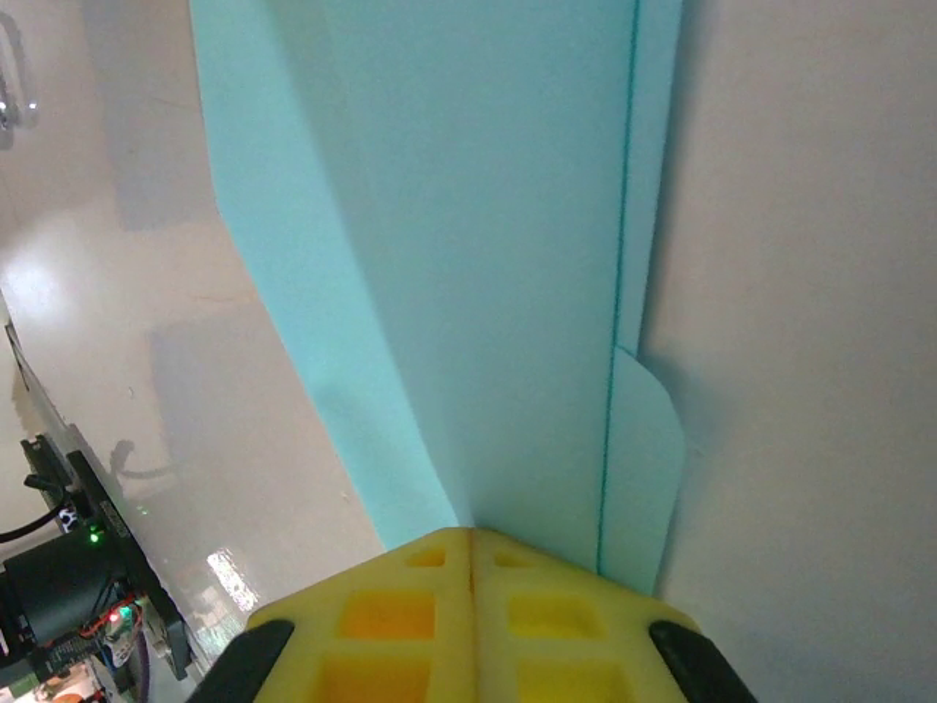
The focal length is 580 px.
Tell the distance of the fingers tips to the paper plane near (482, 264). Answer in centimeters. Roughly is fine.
5
